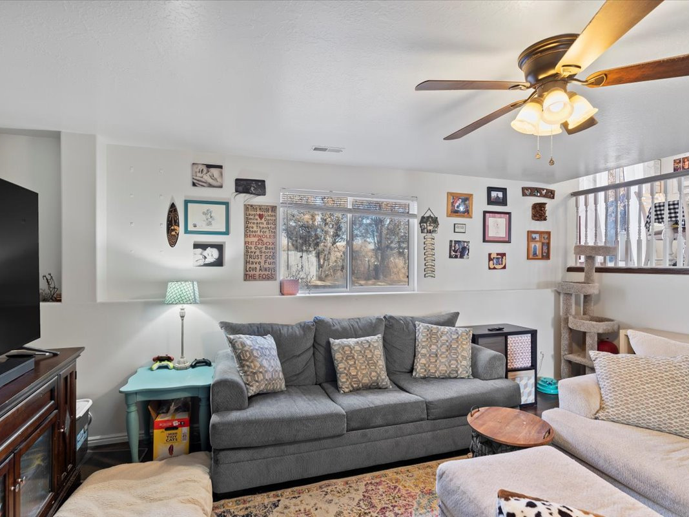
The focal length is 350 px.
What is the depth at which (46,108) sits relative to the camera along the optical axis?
2186mm

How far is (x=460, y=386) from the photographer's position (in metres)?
2.82

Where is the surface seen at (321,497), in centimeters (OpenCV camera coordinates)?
(-14, 148, 218)

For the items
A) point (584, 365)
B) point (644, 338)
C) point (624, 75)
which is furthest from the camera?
point (584, 365)

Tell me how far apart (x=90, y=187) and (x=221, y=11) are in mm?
2048

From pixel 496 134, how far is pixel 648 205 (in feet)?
8.20

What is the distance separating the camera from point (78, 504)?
1831mm

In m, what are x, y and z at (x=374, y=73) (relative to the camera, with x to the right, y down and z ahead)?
(0.15, -0.94, 1.82)

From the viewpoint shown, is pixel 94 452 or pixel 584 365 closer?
pixel 94 452

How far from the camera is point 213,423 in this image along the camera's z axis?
2.10 metres

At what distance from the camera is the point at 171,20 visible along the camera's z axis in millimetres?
1395

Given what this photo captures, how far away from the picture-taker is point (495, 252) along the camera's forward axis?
4.32 meters

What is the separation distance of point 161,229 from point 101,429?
168cm

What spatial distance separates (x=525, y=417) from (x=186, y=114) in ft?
9.68

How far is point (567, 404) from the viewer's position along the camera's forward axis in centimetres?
246

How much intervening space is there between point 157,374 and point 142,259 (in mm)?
1013

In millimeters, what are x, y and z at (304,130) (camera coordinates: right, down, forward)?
(-303, -953, 2617)

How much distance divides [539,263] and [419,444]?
3020 millimetres

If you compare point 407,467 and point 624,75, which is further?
point 407,467

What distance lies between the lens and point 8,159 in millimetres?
2625

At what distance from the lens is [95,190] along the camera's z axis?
2685 mm

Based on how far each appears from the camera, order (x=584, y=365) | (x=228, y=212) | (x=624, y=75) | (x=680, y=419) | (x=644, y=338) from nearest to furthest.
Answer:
(x=624, y=75)
(x=680, y=419)
(x=644, y=338)
(x=228, y=212)
(x=584, y=365)
